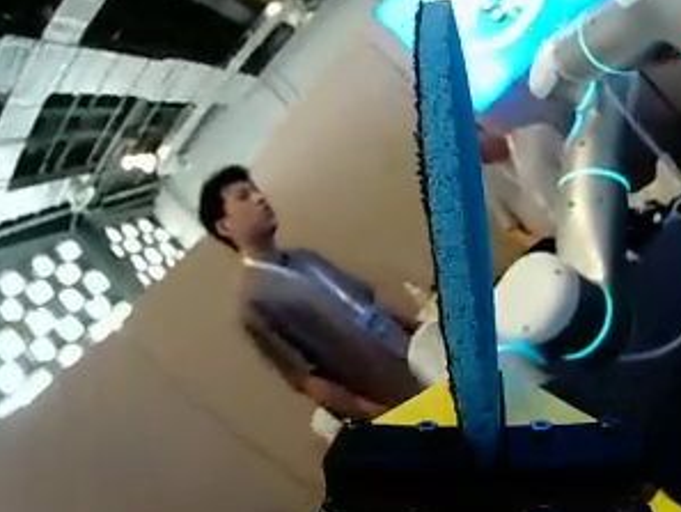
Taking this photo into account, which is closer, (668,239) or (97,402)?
(668,239)

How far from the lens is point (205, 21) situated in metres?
6.47

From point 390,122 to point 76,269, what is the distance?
595.6cm

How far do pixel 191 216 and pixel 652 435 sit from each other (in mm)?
8440

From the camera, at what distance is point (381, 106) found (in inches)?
89.90

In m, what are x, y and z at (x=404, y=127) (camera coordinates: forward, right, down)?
(2.288, 0.302, -0.621)

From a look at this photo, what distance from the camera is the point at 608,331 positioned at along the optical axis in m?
0.47

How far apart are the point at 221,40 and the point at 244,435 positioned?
624.7cm

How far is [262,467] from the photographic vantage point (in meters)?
2.36

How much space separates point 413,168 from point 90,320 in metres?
5.59

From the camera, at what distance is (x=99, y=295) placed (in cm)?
645.5

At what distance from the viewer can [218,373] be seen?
100.93 inches

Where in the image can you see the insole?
(452, 221)

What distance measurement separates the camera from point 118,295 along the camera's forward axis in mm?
6687

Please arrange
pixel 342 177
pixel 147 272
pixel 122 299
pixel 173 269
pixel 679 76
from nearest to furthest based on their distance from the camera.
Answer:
1. pixel 679 76
2. pixel 342 177
3. pixel 173 269
4. pixel 122 299
5. pixel 147 272

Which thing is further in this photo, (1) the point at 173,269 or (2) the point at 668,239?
(1) the point at 173,269

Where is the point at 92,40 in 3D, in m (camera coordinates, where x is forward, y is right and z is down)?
(4.585, -2.968, -2.168)

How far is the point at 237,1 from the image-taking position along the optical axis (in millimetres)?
6500
